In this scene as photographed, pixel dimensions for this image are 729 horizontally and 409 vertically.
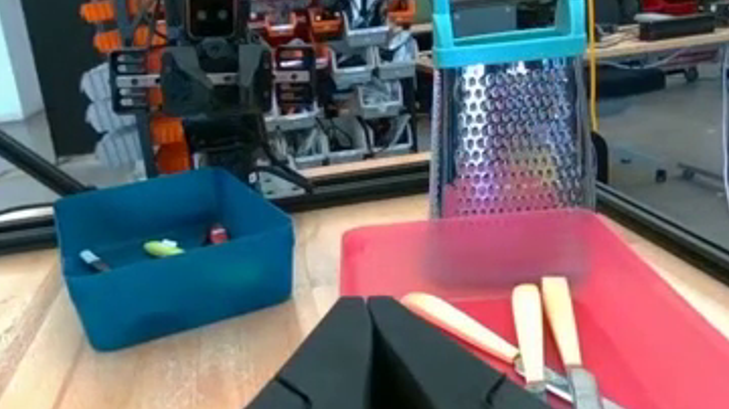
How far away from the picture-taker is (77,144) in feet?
12.052

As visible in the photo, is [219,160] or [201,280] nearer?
[201,280]

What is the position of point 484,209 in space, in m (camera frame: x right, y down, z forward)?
(0.096, 0.004, 0.541)

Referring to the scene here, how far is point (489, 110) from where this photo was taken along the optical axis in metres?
0.521

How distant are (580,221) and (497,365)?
141mm

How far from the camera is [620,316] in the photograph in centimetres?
43.7

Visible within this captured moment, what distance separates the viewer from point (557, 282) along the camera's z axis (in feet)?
1.610

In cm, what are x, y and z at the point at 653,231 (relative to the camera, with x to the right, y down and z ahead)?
(24.8, 2.4, 59.1)

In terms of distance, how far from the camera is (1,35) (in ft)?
12.265

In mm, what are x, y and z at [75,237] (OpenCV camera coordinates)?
(-300, 35, 646)

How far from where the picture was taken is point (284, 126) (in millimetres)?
2207

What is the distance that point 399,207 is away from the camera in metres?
0.735

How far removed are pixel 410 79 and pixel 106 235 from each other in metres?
1.690

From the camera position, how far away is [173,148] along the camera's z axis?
244.5 centimetres

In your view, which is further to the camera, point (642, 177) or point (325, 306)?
point (642, 177)

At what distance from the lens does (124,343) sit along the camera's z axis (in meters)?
0.485

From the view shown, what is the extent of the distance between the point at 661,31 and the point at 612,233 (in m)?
2.260

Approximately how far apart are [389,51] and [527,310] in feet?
5.989

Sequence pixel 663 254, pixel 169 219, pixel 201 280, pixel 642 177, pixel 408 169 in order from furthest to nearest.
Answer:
1. pixel 642 177
2. pixel 408 169
3. pixel 169 219
4. pixel 663 254
5. pixel 201 280

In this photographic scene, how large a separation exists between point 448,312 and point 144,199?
0.366 m

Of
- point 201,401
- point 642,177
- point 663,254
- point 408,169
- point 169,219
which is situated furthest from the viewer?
point 642,177

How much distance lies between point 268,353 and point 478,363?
0.411 meters

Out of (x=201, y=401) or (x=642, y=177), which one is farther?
(x=642, y=177)
